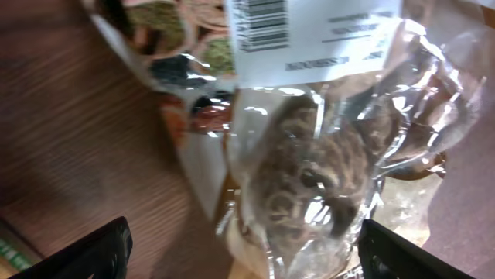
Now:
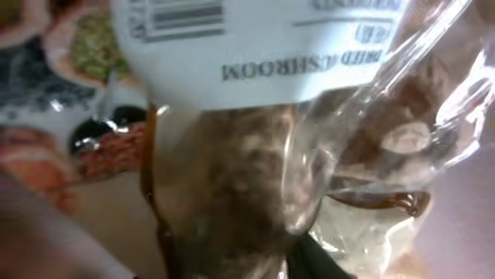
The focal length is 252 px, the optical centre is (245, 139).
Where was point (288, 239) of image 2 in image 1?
moved
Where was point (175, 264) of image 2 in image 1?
on the gripper
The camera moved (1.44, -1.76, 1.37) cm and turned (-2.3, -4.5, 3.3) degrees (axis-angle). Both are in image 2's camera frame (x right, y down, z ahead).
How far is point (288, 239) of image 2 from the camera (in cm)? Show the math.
In image 1: it moved, so can't triangulate
Depth by eye ≈ 7.5 cm
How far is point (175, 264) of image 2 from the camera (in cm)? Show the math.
In image 1: it moves with the camera, so can't triangulate
Depth by eye ≈ 6.4 cm
